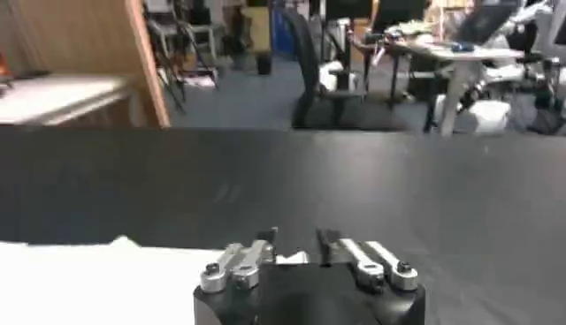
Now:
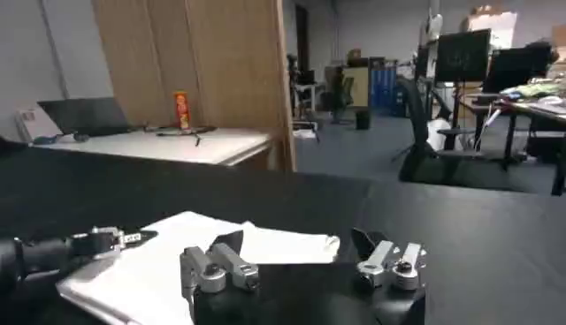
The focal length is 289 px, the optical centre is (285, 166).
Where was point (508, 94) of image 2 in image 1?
[391, 33]
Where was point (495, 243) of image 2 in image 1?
[352, 207]
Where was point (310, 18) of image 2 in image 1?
out of view
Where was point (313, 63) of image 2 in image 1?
[209, 0]
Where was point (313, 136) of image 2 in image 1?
[212, 84]
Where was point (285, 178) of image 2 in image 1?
[106, 138]
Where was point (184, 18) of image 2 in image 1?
out of view
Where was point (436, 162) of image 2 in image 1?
[325, 104]
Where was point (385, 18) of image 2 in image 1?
out of view
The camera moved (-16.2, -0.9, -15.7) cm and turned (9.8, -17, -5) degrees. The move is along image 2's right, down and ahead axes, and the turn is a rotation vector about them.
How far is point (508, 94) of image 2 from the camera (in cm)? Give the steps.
Same point in image 1: (391, 33)
Lens distortion: small
Without the rotation = (391, 33) rotated by (-9.8, 17, 5) degrees = (504, 86)
Parallax in y = 86 - 94 = -8 px, too small to triangulate
Depth: about 181.6 cm
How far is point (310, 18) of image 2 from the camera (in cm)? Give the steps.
Same point in image 1: out of view, so can't triangulate
Depth: about 738.8 cm
